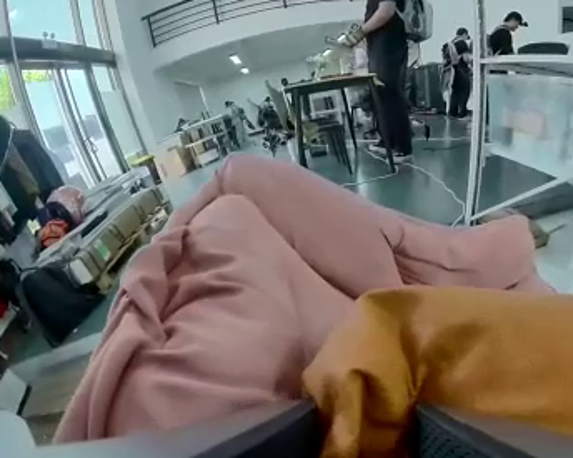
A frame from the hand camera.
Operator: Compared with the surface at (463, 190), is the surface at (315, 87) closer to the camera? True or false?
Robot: false
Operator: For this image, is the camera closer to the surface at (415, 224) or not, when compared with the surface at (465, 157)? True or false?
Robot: true
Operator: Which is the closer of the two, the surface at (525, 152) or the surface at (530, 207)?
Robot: the surface at (525, 152)
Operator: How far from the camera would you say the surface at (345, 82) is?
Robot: ~1.60 metres
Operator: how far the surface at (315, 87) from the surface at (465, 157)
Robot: ~1.41 metres
